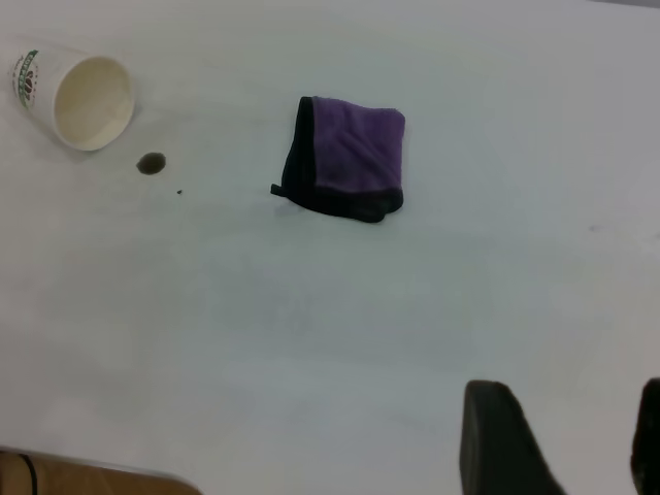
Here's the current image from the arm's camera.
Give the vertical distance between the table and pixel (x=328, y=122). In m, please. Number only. 0.016
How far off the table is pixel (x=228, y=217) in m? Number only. 0.000
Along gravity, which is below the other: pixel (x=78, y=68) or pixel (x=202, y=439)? pixel (x=202, y=439)
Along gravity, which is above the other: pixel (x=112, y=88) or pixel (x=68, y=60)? pixel (x=68, y=60)
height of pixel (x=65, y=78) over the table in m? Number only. 0.078
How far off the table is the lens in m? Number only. 0.469
